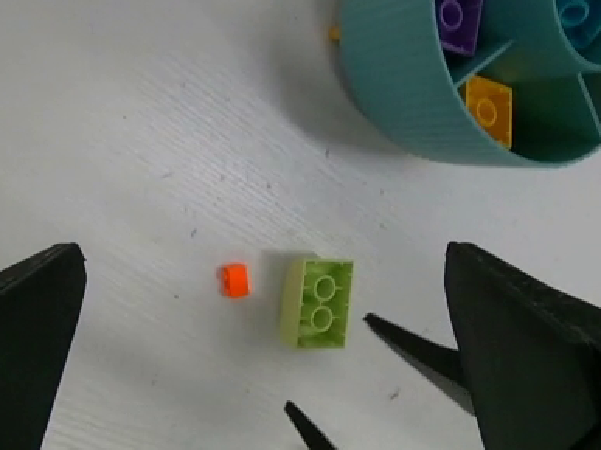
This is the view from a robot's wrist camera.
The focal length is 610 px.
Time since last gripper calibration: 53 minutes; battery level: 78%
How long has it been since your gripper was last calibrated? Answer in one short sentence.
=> My gripper was last calibrated 53 minutes ago.
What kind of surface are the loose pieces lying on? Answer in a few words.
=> A whitish, scuffed flat surface
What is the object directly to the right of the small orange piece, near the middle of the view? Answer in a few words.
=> A light green toy brick
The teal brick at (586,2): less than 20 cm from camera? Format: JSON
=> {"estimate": false}
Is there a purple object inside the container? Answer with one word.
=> Yes
